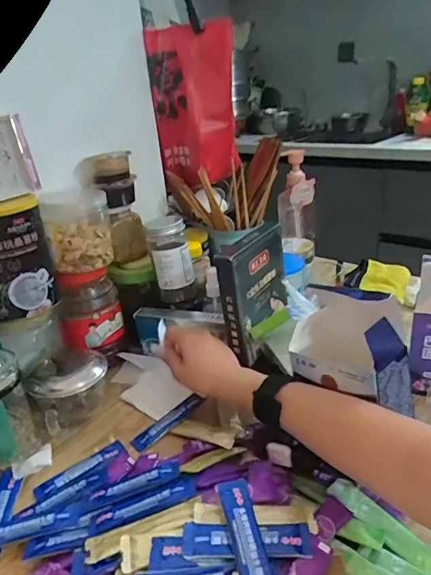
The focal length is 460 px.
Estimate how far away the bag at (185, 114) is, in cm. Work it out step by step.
Opposite edges: (175, 24), (195, 187)
Physical size ≈ 26.4 cm
Size in pixels = sqrt((195 - 175)^2 + (187 - 24)^2) = 164 px
Distance = focal length * physical size / size in pixels = 460 * 26.4 / 164 = 74.0 cm
